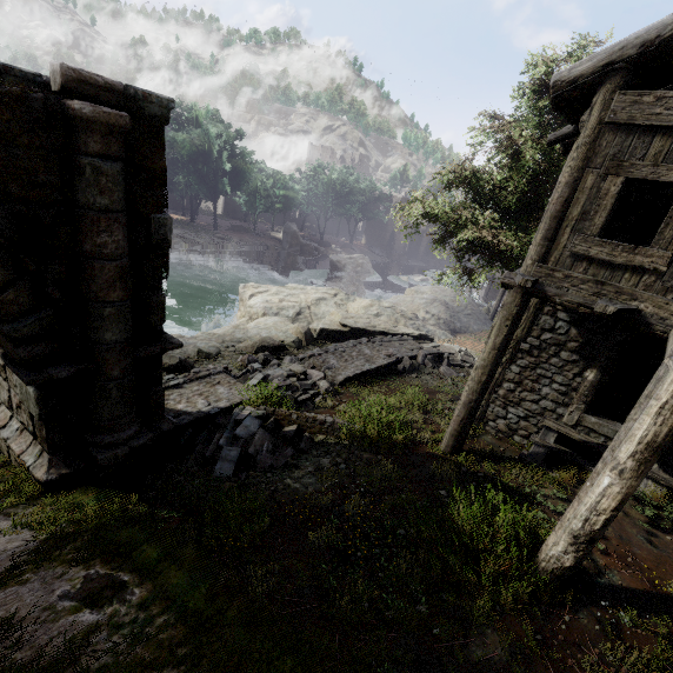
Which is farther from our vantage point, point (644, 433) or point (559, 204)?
point (559, 204)

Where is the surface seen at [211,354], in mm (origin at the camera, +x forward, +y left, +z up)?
(13102, 4331, -650)

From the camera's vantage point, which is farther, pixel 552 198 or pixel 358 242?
pixel 358 242

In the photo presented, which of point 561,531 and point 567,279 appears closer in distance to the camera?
point 561,531

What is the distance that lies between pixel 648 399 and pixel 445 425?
6.03 meters

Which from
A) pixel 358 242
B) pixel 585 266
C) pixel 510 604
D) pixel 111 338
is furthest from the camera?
pixel 358 242

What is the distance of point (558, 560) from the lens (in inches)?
184

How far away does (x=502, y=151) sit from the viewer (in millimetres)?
13044

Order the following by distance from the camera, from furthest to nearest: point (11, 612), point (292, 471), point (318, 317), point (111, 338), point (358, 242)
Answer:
1. point (358, 242)
2. point (318, 317)
3. point (292, 471)
4. point (111, 338)
5. point (11, 612)

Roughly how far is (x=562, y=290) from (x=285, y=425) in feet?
20.8

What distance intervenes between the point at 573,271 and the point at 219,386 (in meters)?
8.46

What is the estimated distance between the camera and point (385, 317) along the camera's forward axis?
20966 millimetres

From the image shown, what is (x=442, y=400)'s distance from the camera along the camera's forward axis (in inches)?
463

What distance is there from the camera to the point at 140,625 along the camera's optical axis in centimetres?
383

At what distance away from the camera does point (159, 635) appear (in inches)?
148

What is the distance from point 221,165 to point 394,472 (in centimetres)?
4147

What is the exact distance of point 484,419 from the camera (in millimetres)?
10029

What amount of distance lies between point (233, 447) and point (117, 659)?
13.2ft

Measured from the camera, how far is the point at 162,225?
5.99m

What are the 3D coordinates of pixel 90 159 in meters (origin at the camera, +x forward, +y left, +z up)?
(4.79, 3.05, 2.18)

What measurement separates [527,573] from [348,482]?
10.3 feet

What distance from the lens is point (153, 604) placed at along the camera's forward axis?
4.07 metres

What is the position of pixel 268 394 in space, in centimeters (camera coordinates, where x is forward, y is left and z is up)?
(926, 166, -145)
